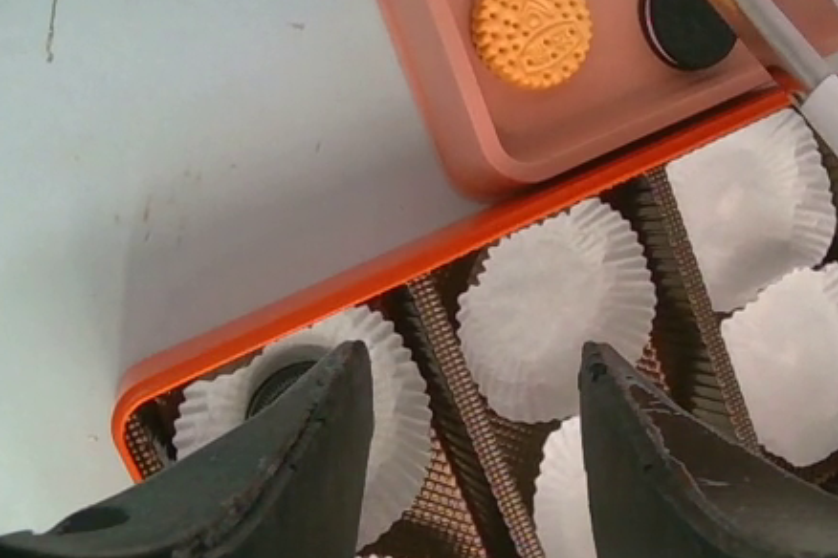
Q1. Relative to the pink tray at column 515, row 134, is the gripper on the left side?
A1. Yep

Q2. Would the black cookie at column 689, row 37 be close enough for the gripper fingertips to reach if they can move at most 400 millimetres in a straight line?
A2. Yep

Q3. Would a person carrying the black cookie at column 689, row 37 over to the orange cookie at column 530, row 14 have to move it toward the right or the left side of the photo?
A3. Left

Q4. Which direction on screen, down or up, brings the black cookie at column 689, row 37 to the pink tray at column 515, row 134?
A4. Down

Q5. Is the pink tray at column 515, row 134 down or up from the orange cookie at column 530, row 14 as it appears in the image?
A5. Down

